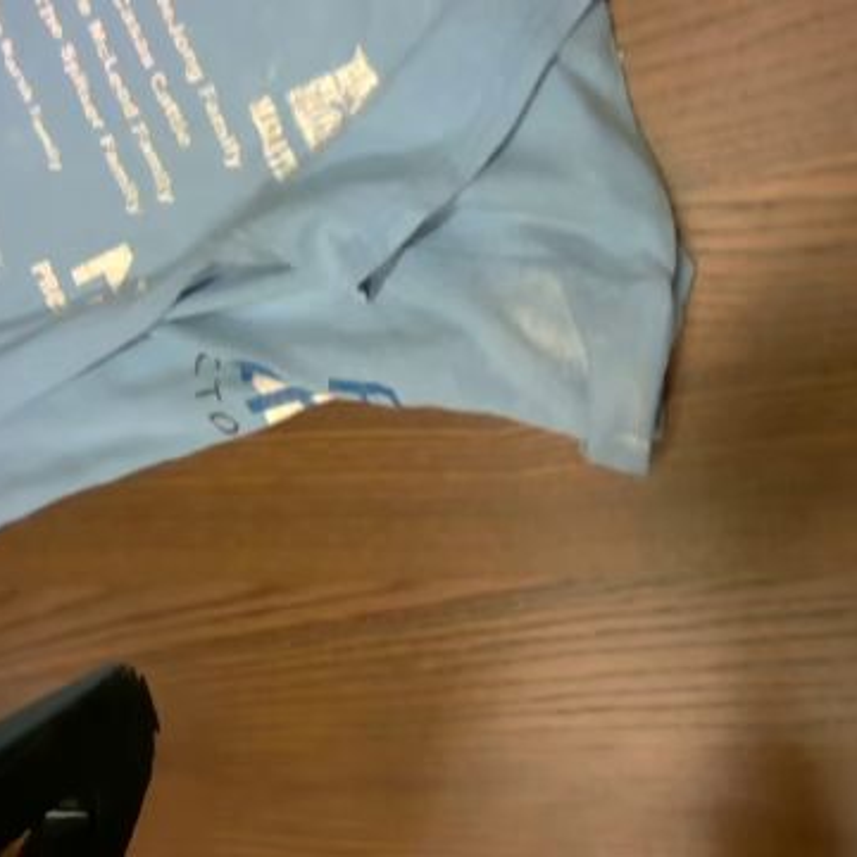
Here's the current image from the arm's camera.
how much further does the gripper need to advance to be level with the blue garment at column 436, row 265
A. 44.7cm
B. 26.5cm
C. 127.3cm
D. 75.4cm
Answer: B
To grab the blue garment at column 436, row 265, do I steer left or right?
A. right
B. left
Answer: B
